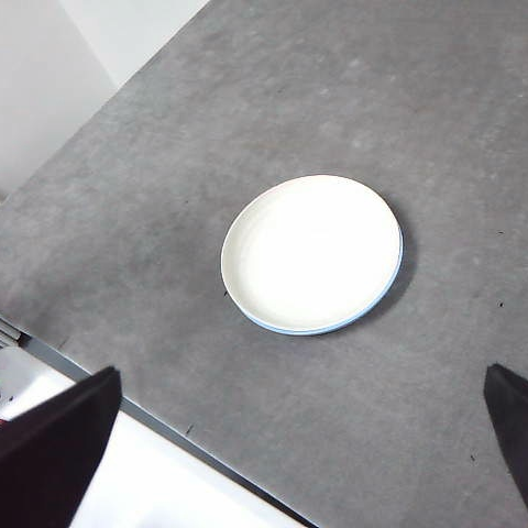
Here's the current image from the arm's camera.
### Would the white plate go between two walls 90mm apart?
No.

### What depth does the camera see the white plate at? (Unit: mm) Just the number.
558

